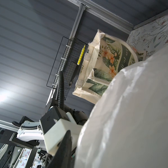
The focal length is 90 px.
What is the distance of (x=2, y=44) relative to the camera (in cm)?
63.0

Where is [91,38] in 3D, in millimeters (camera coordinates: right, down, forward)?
(50, -314, 693)

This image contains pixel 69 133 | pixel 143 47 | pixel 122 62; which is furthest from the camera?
pixel 143 47

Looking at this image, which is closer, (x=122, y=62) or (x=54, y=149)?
(x=54, y=149)

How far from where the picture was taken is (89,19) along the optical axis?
66.0 centimetres

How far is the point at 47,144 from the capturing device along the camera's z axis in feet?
0.345

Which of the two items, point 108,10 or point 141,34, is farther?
point 108,10

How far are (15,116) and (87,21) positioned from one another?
0.898 metres

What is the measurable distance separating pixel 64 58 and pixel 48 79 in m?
0.197

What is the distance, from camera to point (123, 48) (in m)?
0.383

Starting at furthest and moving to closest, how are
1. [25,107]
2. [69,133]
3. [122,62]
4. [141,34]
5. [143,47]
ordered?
[25,107], [141,34], [143,47], [122,62], [69,133]

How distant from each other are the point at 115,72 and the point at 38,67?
57.6 cm

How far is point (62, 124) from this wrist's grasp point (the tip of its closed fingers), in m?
0.025

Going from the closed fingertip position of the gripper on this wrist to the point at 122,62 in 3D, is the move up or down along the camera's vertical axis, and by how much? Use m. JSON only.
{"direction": "up", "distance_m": 0.129}

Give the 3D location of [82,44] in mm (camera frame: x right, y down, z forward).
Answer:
(-14, -274, 685)

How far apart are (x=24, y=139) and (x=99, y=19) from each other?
2.595 feet

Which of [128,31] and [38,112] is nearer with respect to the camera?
[128,31]

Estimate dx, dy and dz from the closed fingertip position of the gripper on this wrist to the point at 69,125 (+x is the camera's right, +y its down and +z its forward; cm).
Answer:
(-1.4, 0.0, 2.2)

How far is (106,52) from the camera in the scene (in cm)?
33.3

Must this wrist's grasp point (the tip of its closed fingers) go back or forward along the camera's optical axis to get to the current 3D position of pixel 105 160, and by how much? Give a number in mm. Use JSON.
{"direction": "back", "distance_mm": 24}

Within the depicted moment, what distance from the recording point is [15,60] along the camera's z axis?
2.182 ft

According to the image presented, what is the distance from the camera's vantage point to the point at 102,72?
321 mm

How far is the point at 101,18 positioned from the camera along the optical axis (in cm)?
66.2

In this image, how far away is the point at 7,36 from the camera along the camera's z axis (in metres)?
0.622

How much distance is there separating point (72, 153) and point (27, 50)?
2.378 ft

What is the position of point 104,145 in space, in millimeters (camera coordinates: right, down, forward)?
(16, 47, 77)
